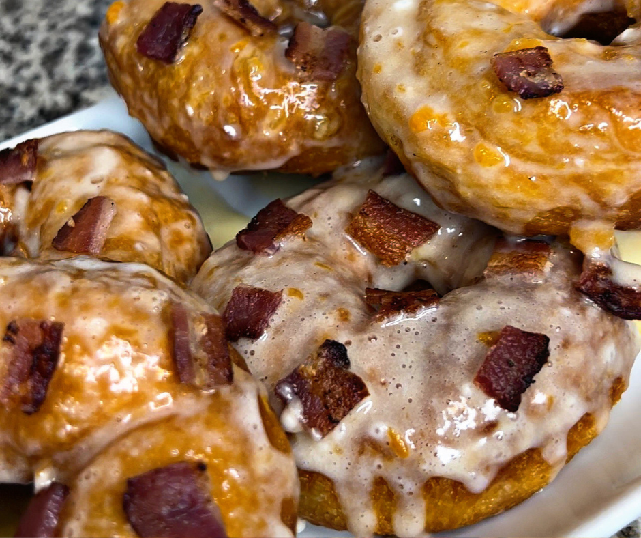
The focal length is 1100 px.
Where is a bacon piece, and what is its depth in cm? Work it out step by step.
Pixel: (389, 229)
Edge pixels: (352, 219), (429, 238)
Size in pixels = sqrt((429 - 352)**2 + (238 - 219)**2) = 79 px
Real size ~ 1.7 cm
Distance = focal length * real size / size in pixels = 1100 * 1.7 / 79 = 23.7 cm
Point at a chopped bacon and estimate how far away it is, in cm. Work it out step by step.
Pixel: (324, 388)
Edge pixels: (307, 427), (342, 344)
Size in pixels = sqrt((342 - 307)**2 + (427 - 344)**2) = 90 px
Real size ~ 1.6 cm
Distance = focal length * real size / size in pixels = 1100 * 1.6 / 90 = 19.6 cm
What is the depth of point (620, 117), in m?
0.196
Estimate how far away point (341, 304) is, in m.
0.215
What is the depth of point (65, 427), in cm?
18.5
